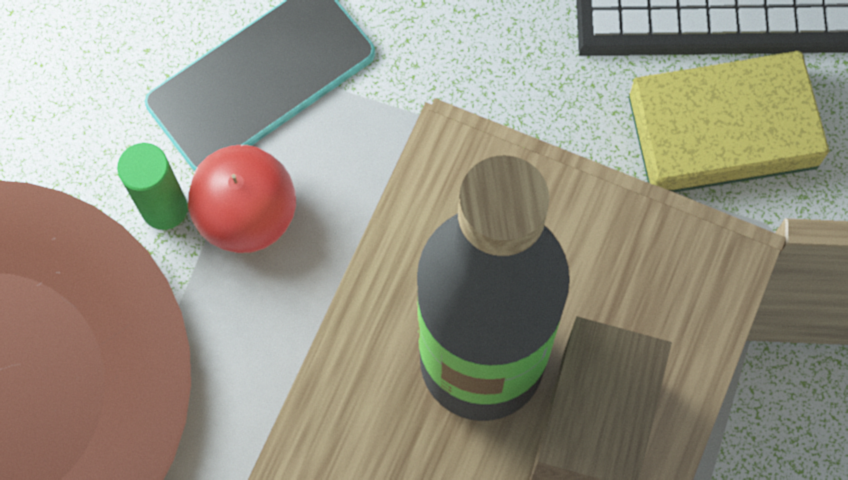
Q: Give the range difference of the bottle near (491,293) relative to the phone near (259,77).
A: -41.9 centimetres
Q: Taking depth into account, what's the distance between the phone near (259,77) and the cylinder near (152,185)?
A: 13.1 centimetres
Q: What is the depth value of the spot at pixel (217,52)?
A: 96.5 centimetres
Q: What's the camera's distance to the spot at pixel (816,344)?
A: 91.0 centimetres
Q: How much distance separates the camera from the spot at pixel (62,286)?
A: 91.9 centimetres
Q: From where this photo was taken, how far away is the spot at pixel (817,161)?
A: 92.9 centimetres
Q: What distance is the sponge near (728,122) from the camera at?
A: 92.5 centimetres
